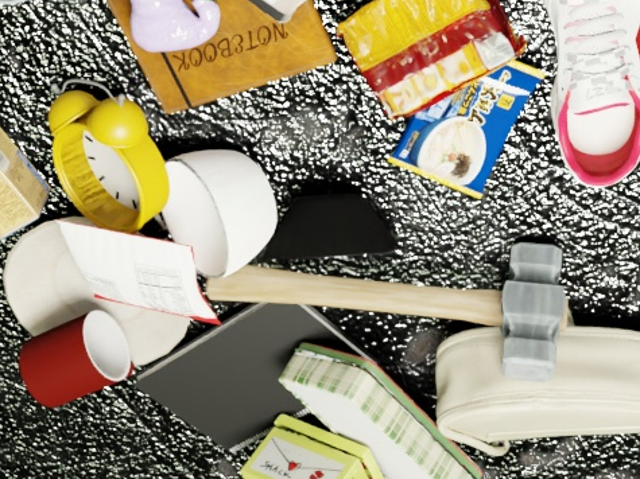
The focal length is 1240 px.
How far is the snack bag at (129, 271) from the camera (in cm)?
112.9
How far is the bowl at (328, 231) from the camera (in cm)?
110.3
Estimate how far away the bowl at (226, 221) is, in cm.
109.6
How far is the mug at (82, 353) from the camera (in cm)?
122.4
